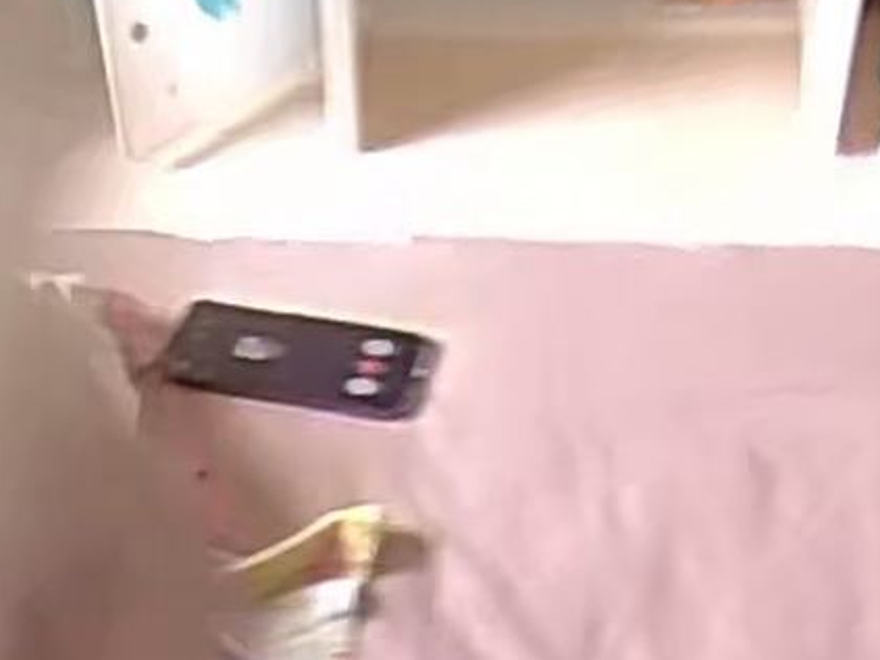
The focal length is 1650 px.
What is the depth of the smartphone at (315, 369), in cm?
98.5
